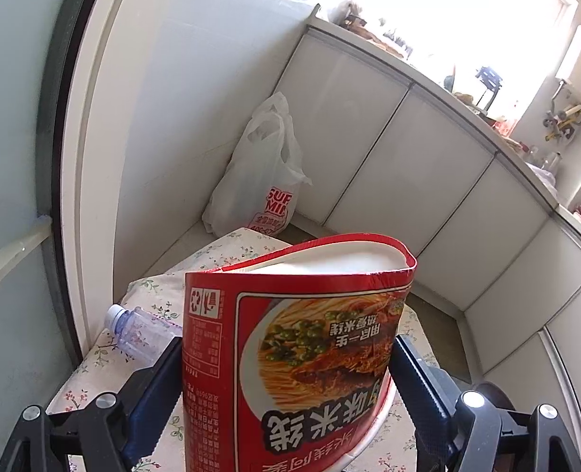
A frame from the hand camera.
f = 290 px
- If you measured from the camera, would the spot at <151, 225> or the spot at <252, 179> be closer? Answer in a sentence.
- In the comparison between the spot at <151, 225> and the spot at <252, 179>, the closer to the camera is the spot at <151, 225>.
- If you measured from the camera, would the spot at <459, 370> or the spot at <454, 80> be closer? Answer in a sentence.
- In the comparison between the spot at <459, 370> and the spot at <454, 80>, the closer to the camera is the spot at <459, 370>.
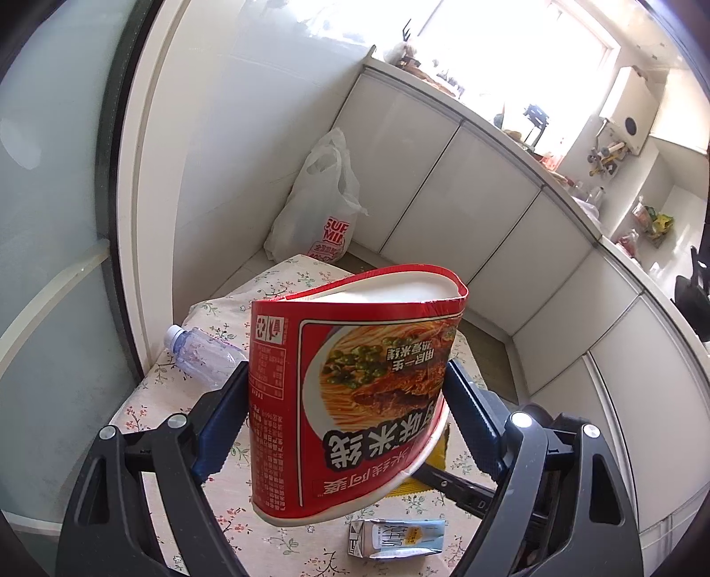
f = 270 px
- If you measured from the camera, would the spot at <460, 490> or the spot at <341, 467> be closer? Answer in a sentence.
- In the comparison between the spot at <460, 490> and the spot at <341, 467>, the closer to the camera is the spot at <341, 467>.
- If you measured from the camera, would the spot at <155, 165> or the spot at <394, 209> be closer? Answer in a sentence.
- In the comparison between the spot at <155, 165> and the spot at <394, 209>, the closer to the camera is the spot at <155, 165>.
